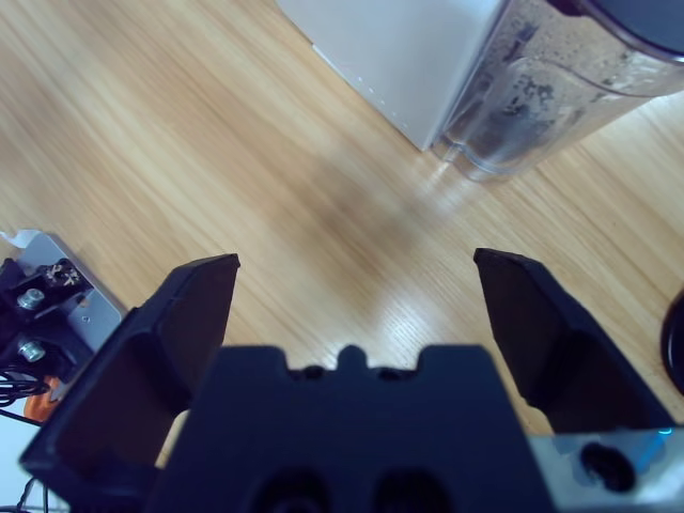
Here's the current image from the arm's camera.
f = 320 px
When the point at (177, 98) and the point at (570, 133) are compared by camera distance, the farther is the point at (177, 98).
A straight line from the point at (177, 98) to the point at (448, 186) would be 23.6cm long.
The vector from the point at (348, 107) to the point at (129, 65) has a length of 19.2cm.
In this image, the depth of the point at (129, 65) is roughly 26.5cm.
From the viewpoint of this photo, the point at (448, 186) is 25.4cm away.
The point at (570, 133) and the point at (305, 295) are 20.2cm apart.
In this image, the depth of the point at (305, 295) is roughly 26.3cm.
